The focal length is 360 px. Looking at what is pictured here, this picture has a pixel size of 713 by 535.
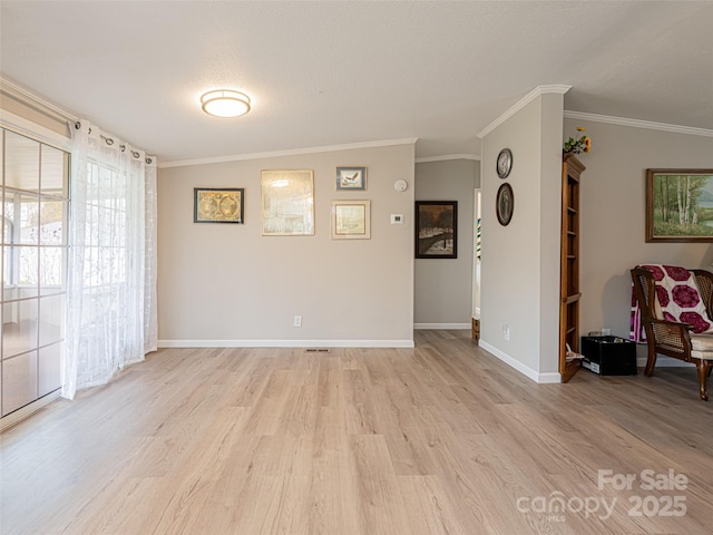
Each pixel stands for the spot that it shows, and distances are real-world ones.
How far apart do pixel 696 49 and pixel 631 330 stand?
8.55ft

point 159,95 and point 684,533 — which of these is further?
point 159,95

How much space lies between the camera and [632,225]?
3912mm

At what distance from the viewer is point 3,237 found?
8.27 feet

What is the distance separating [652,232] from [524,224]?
1.53 m

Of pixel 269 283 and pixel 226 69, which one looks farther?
pixel 269 283

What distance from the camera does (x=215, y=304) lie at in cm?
467

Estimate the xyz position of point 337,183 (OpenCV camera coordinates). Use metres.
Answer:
(-0.25, -1.07, 4.64)

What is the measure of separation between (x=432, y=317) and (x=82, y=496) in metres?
4.94

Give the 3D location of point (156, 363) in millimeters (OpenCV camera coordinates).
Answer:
(-2178, 1050, 3955)

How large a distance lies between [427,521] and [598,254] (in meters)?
3.48

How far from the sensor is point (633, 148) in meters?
3.91

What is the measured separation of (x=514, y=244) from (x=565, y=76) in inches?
61.8

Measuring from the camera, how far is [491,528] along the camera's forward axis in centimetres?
153

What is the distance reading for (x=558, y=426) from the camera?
8.13ft

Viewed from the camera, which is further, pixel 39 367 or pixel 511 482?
pixel 39 367

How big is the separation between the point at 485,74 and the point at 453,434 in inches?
107

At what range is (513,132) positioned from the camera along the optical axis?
150 inches

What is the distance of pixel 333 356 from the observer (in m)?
4.27

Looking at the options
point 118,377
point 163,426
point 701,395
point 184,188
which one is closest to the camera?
point 163,426

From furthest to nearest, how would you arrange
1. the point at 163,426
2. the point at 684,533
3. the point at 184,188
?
the point at 184,188, the point at 163,426, the point at 684,533

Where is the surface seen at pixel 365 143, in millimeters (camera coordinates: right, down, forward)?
(119, -1567, 4582)

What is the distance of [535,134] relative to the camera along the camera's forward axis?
11.1ft
